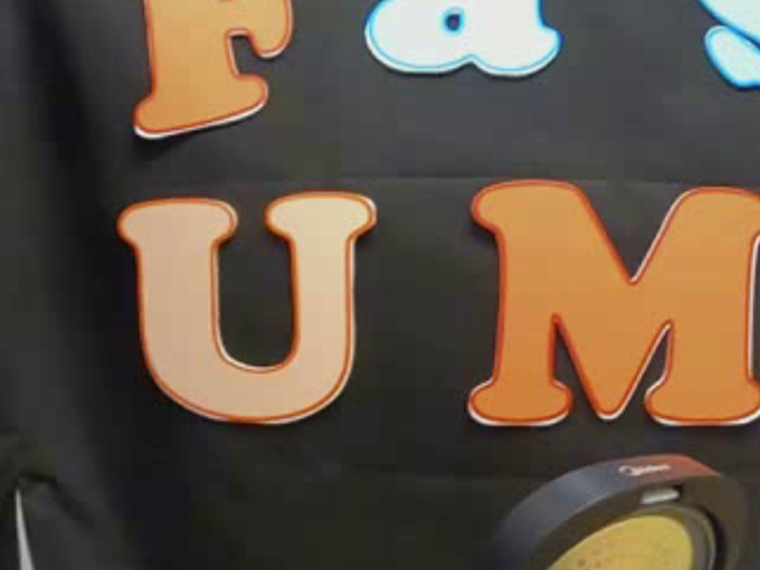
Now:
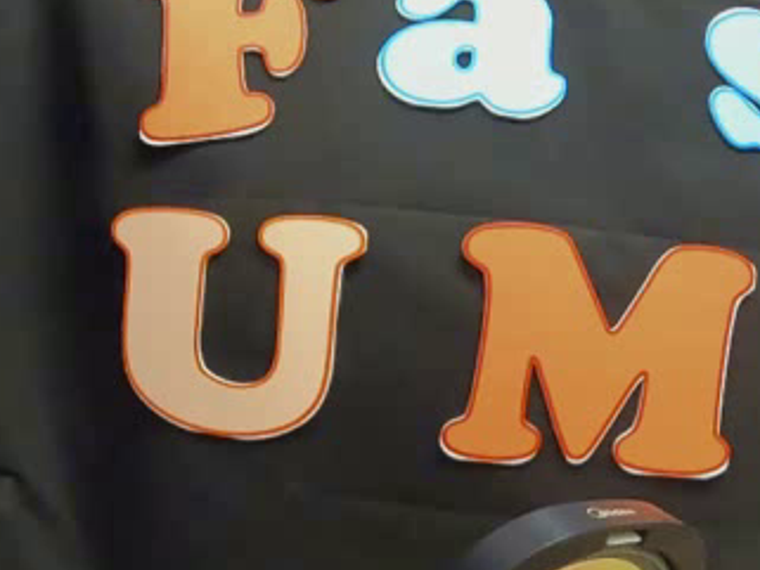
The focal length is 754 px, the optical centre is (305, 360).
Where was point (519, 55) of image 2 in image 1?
[508, 13]
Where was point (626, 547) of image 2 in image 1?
[663, 504]
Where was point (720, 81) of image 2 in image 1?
[714, 22]
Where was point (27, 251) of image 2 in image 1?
[37, 257]
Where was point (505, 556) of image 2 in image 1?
[539, 523]
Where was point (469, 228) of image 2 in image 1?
[477, 190]
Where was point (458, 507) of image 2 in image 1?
[494, 473]
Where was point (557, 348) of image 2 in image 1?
[578, 304]
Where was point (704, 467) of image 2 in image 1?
[739, 412]
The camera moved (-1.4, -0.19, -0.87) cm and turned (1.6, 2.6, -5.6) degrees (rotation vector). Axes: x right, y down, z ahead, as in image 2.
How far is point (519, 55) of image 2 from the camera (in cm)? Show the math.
In image 1: (508, 13)
Lens distortion: too large to triangulate
Depth ≈ 84.5 cm
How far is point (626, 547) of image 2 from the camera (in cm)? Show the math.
In image 1: (663, 504)
Lens distortion: too large to triangulate
Depth ≈ 45.2 cm
